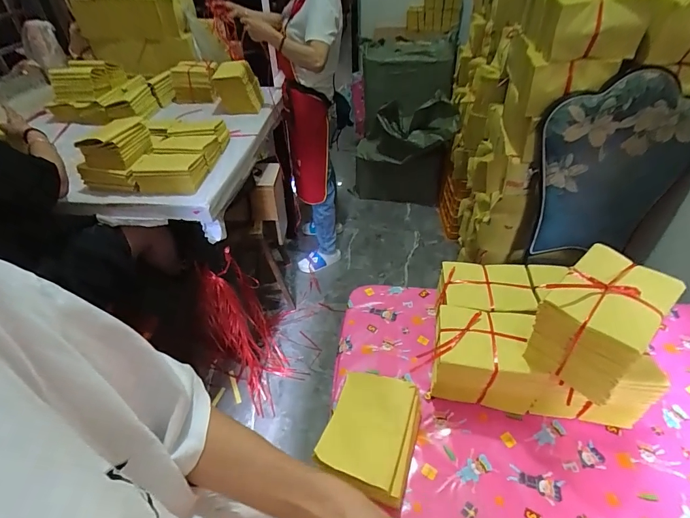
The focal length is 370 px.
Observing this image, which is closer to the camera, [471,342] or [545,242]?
[471,342]

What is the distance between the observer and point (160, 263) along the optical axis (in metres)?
1.339

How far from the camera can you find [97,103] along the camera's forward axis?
57.59 inches

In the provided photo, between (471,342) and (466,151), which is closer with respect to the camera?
(471,342)

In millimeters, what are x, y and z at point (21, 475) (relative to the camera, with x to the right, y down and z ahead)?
(-151, 101, 173)

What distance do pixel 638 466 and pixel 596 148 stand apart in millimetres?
852

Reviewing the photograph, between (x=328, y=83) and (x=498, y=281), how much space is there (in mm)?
1265

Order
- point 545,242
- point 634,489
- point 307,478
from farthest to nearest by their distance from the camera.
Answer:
point 545,242 > point 634,489 > point 307,478

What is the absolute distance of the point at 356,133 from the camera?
2.430 m

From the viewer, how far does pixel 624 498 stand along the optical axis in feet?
1.805

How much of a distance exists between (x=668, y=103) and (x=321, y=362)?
1387mm

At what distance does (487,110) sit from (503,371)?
4.431 feet

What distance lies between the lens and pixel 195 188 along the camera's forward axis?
1.090 meters

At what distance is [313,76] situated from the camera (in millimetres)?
1567

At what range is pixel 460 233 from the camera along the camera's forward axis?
188.5 cm

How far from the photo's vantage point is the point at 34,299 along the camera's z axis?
242mm

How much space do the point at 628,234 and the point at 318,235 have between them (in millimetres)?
1230

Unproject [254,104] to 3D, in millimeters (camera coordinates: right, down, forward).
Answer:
(-382, -650, 1573)

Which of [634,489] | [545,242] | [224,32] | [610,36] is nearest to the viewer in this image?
[634,489]

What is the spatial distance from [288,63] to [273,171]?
539mm

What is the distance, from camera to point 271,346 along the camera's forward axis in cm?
157.5

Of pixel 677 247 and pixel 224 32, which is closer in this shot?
pixel 677 247

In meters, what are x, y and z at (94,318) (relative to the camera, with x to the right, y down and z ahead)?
(-0.190, 0.045, 0.281)
